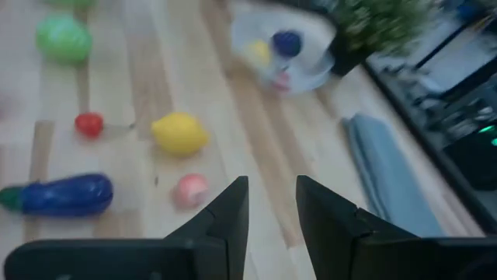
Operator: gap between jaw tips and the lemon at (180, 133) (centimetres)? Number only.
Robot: 16.4
